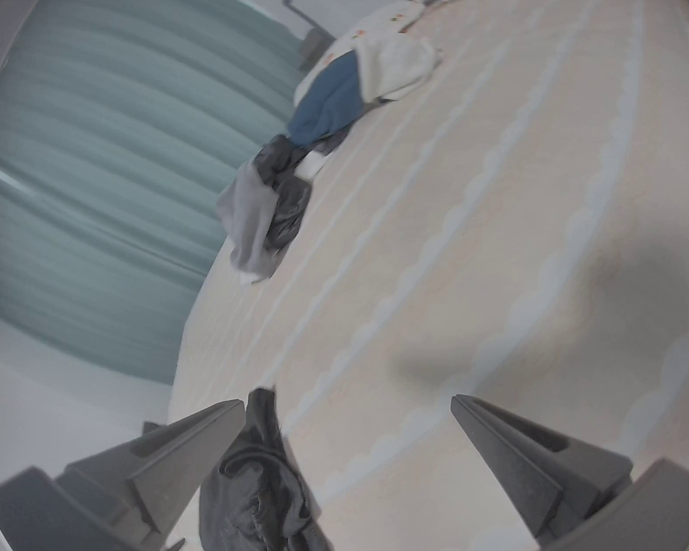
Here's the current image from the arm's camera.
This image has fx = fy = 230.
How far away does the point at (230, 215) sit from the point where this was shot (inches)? 14.5
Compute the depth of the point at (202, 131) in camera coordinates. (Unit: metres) 1.081
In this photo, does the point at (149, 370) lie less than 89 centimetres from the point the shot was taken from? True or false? false
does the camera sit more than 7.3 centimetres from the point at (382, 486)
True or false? true
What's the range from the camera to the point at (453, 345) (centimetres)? 12.0
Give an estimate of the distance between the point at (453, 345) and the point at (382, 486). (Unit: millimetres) 99
